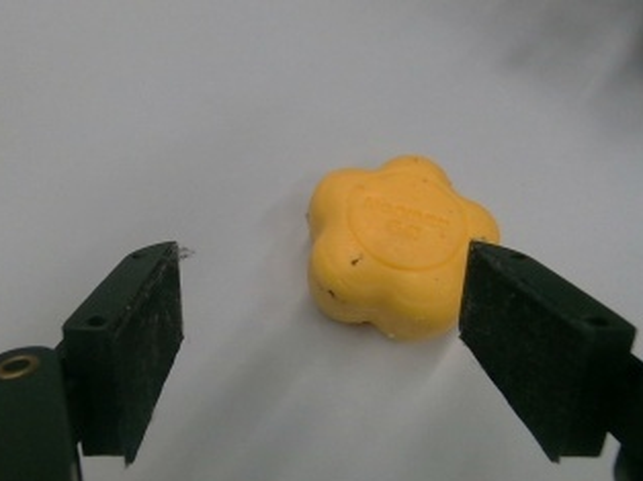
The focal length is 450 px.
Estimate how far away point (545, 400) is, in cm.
7.3
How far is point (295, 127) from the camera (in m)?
0.21
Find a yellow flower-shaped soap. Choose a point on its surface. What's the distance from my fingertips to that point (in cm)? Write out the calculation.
Where the fingertips would meet: pixel (312, 275), depth ≈ 11.4 cm
Yellow flower-shaped soap: pixel (396, 226), depth ≈ 14.1 cm
Forward = object depth − fingertip depth = 14.1 − 11.4 = 2.7 cm
Right of the fingertips ≈ 2.9 cm
Down from the fingertips ≈ -1.4 cm
Distance = √(forward² + right² + down²) = √(2.7² + 2.9² + (-1.4)²) = 4.2 cm
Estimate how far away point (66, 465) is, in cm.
4.9
